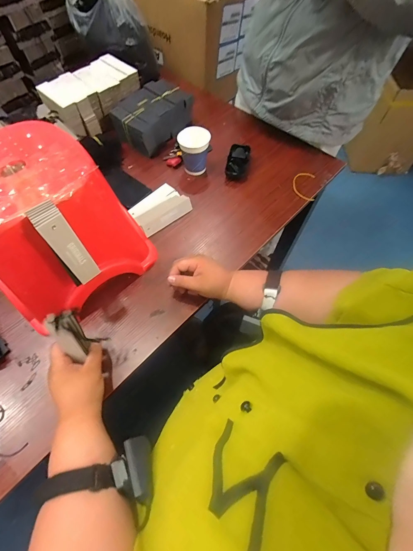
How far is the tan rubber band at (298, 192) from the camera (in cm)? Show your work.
Edges: (307, 172), (307, 201)
Real size across the view ~ 7.3 cm
Size in pixels = 201 - 172 = 29 px
Focal length ~ 270 px
Distance = focal length * real size / size in pixels = 270 * 7.3 / 29 = 68.0 cm
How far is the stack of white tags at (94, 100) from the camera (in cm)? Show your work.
Edges: (49, 110), (136, 69)
Real size across the view ~ 25.7 cm
Size in pixels = sqrt((136 - 49)**2 + (110 - 69)**2) = 96 px
Distance = focal length * real size / size in pixels = 270 * 25.7 / 96 = 72.3 cm
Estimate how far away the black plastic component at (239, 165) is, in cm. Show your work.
Edges: (241, 144), (233, 181)
Real size across the view ~ 9.5 cm
Size in pixels = sqrt((241 - 233)**2 + (181 - 144)**2) = 38 px
Distance = focal length * real size / size in pixels = 270 * 9.5 / 38 = 67.5 cm
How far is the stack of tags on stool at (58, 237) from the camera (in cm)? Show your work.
Edges: (36, 205), (91, 279)
Real size across the view ~ 12.4 cm
Size in pixels = sqrt((91 - 36)**2 + (279 - 205)**2) = 92 px
Distance = focal length * real size / size in pixels = 270 * 12.4 / 92 = 36.4 cm
